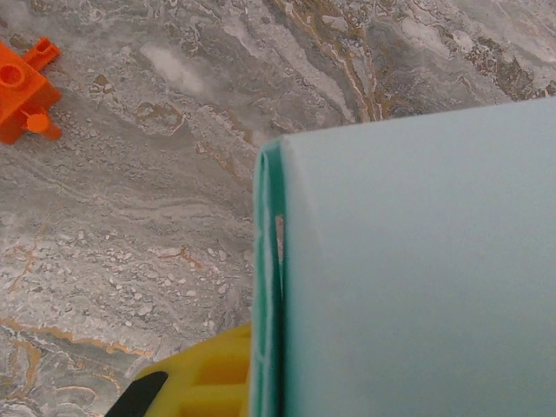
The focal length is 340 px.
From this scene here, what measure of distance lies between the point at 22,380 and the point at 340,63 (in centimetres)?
22.2

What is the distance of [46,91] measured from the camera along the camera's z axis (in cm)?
14.1

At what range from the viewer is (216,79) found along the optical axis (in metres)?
0.17

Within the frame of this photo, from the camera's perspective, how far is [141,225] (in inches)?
6.43

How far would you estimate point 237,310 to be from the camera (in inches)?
6.95

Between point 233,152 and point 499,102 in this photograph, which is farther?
point 499,102

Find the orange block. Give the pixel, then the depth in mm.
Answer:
(25, 89), 133 mm

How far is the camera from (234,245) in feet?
0.58

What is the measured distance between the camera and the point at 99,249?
158 millimetres

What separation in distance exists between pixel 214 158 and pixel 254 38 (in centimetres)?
6.9

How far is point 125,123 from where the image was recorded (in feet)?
0.53

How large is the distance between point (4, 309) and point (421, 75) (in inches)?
10.00

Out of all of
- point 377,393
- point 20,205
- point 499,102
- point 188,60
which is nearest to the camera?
point 377,393

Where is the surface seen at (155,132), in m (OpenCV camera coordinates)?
(-0.062, -0.037, 0.166)

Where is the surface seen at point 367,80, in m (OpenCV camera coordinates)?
(0.051, -0.077, 0.202)

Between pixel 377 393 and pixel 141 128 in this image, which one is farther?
pixel 141 128

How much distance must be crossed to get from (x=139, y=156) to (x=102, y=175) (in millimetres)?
19

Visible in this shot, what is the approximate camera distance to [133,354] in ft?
0.53
